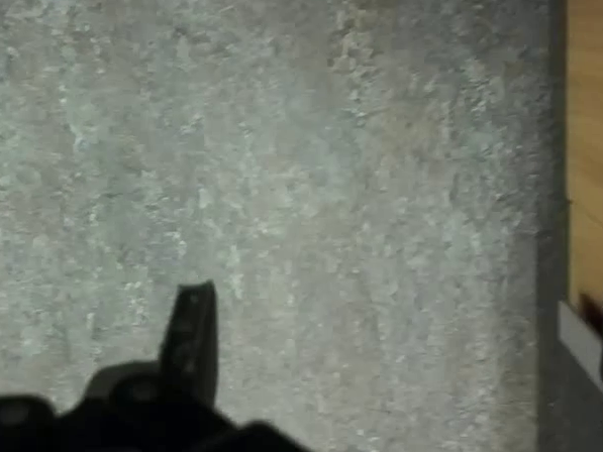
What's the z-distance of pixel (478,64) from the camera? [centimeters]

Relative to the camera, pixel (478,64) sits at a depth of 87.6 cm.

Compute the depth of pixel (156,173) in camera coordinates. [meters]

In this image, the depth of pixel (156,173) is roughly 0.908 m.

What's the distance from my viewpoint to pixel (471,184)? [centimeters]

Seen from the camera, pixel (471,184) lies at a depth of 91.9 cm.

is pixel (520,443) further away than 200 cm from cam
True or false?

false

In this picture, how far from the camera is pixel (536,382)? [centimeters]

The distance between the lens and pixel (536,382) is 99.7 cm.

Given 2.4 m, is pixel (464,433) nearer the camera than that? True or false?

true

